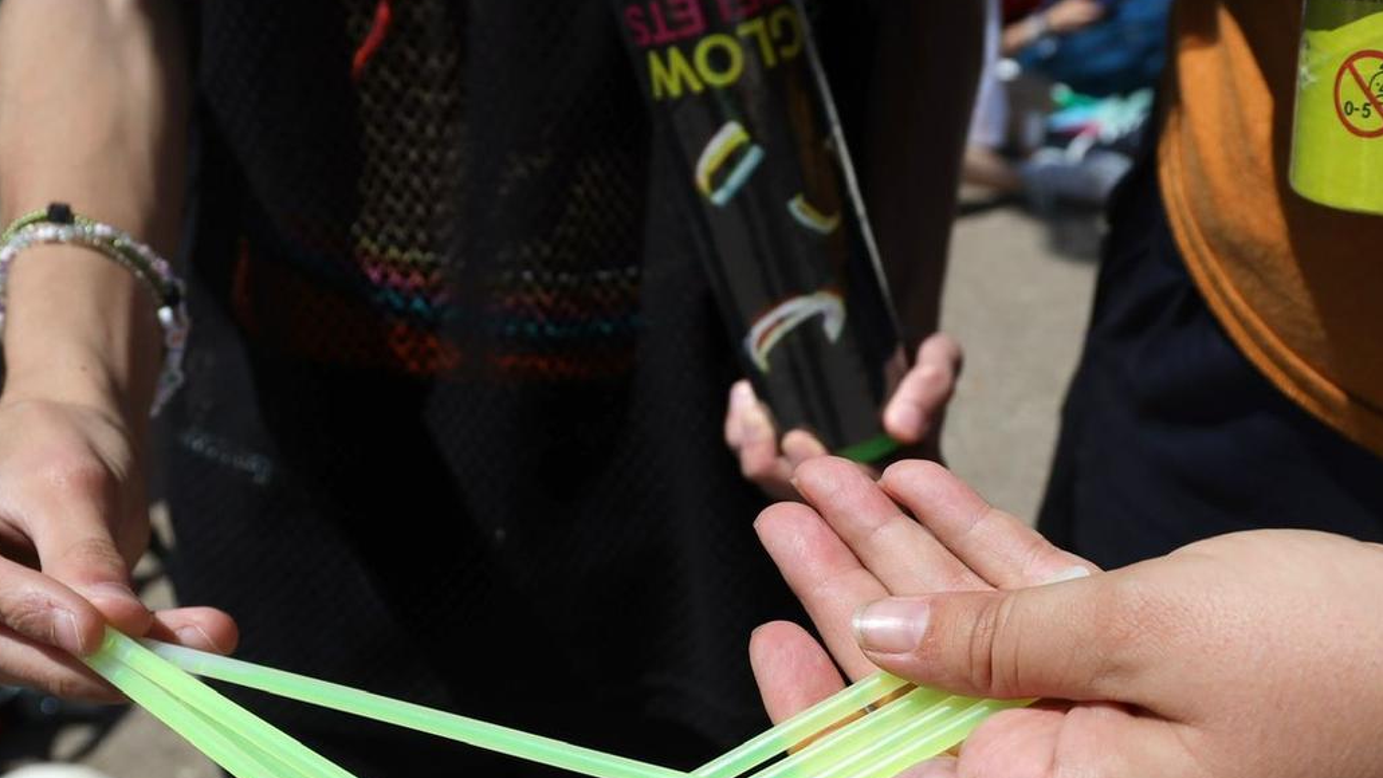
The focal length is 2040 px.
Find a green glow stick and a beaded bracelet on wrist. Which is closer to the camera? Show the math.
Green glow stick: pixel (551, 753), depth ≈ 51.2 cm
Beaded bracelet on wrist: pixel (117, 254), depth ≈ 59.7 cm
Depths: 51.2 < 59.7
Closer to the camera: green glow stick
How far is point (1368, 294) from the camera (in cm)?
58.7
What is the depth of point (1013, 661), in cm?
46.6
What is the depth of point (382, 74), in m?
0.63
